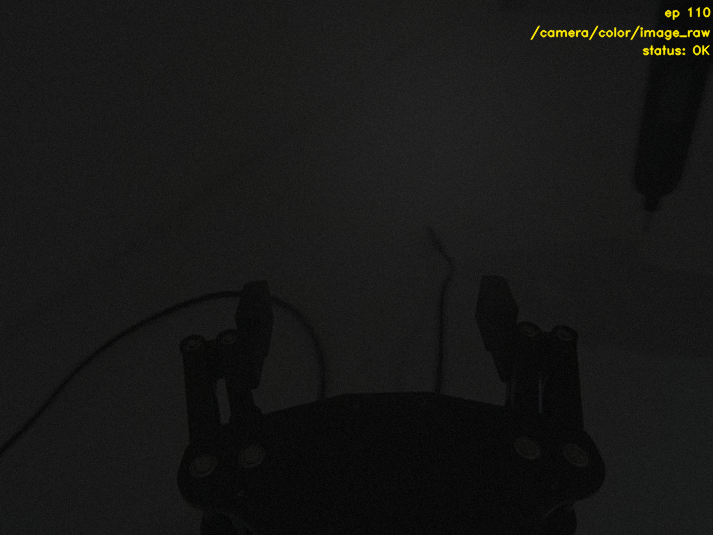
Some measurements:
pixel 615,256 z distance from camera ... 0.372 meters
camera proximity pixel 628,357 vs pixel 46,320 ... Pixel 628,357
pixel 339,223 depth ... 0.480 meters
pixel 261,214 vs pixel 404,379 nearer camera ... Pixel 404,379
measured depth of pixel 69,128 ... 0.391 meters
